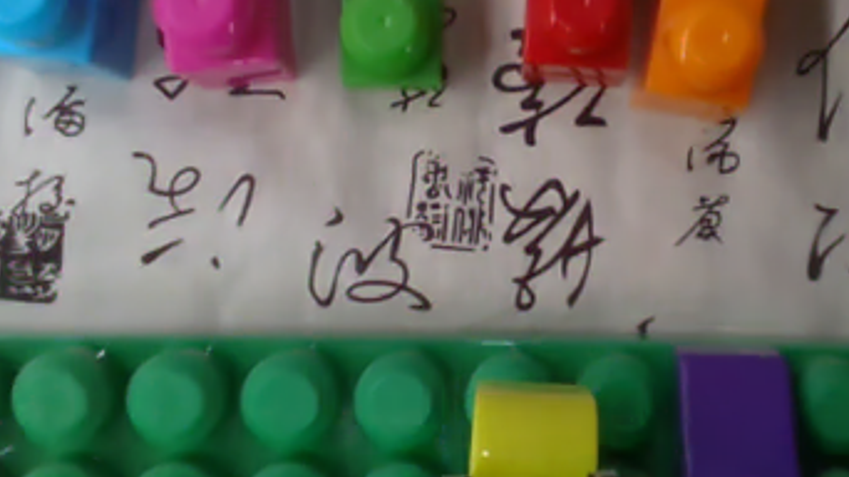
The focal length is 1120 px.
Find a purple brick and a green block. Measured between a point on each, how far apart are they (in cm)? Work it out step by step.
Purple brick: at (736, 393), depth ≈ 31.8 cm
Green block: at (388, 31), depth ≈ 32.7 cm
Offset across the image ≈ 14.4 cm
Depth offset = 32.7 − 31.8 = 0.9 cm
Straight-line distance = √(offset across the image² + depth offset²) = √(14.4² + 0.9²) = 14.4 cm
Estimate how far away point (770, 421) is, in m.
0.315
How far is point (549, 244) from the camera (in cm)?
36.2
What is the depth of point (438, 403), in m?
0.324
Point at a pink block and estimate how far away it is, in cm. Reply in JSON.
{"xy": [224, 18], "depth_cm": 30.6}
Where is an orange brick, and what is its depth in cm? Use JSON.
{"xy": [708, 38], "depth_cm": 31.4}
